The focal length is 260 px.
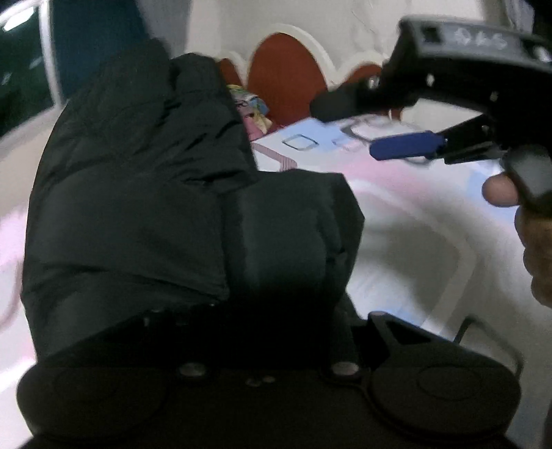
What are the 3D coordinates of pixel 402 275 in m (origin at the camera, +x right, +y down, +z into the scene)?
(0.160, 0.051, 0.275)

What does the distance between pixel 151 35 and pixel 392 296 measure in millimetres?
1815

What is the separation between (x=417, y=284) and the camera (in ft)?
0.857

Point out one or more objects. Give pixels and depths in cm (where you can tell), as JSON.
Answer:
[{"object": "red scalloped headboard", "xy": [283, 79], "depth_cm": 117.6}, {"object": "black puffy jacket", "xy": [138, 180]}, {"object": "bed sheet", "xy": [414, 221], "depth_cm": 34.3}]

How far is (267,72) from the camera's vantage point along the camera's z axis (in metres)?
1.214

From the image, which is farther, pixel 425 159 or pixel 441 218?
pixel 425 159

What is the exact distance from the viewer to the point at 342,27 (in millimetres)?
855

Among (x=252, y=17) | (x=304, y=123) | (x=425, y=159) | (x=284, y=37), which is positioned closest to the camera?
(x=425, y=159)

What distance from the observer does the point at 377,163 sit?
47.4 cm

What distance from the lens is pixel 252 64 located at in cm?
125.7

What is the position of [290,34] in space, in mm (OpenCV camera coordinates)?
(106, -971, 978)

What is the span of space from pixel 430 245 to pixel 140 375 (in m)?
0.360

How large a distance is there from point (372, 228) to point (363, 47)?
0.986 meters

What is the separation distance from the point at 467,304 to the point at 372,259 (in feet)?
0.462

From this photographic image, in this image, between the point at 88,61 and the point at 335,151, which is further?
the point at 88,61

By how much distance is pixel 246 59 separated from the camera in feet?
4.269

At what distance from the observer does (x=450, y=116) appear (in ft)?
2.393

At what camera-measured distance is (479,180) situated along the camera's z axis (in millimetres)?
425
